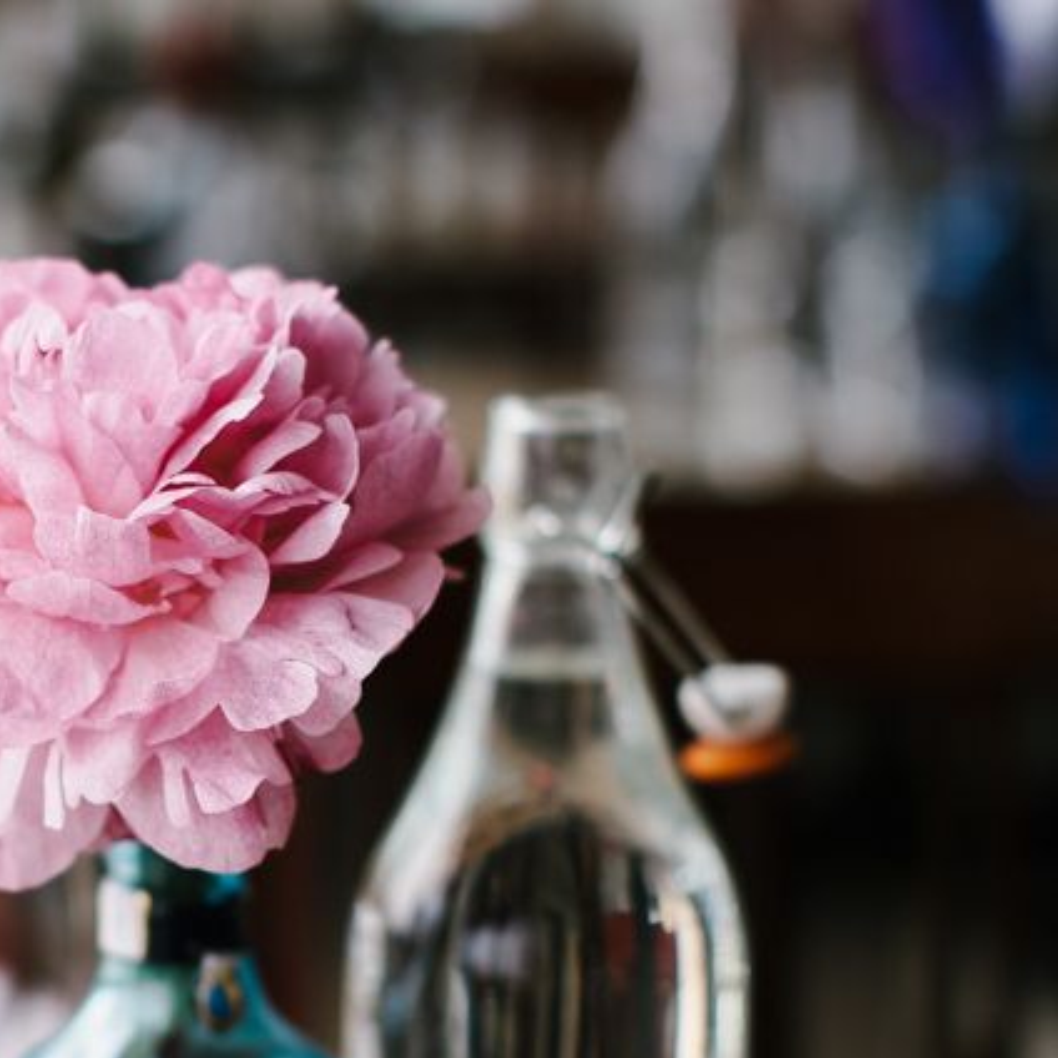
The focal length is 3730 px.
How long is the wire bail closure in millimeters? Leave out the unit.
74
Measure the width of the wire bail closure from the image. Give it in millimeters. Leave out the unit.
24
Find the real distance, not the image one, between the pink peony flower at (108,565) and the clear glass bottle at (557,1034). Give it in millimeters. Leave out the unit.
193
